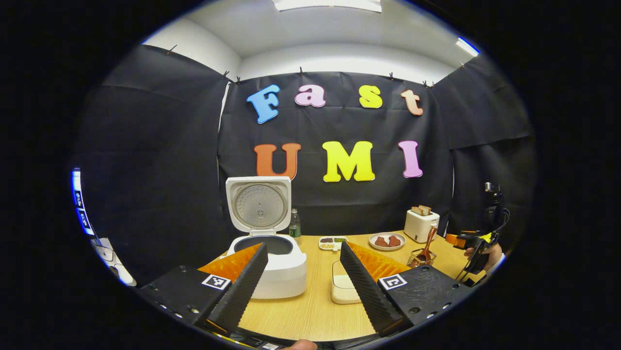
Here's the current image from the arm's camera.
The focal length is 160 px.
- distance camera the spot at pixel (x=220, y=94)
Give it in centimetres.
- 89.0 cm
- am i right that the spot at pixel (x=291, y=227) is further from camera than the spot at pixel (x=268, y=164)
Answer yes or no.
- No
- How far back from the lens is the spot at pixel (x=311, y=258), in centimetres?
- 61.6 cm
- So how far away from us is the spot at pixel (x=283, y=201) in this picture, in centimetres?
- 56.0 cm
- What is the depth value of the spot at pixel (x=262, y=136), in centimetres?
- 101.7 cm
